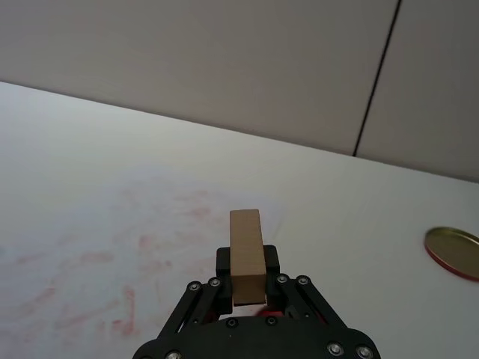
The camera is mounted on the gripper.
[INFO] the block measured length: 5.4 cm
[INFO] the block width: 1.9 cm
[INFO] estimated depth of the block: 16.2 cm
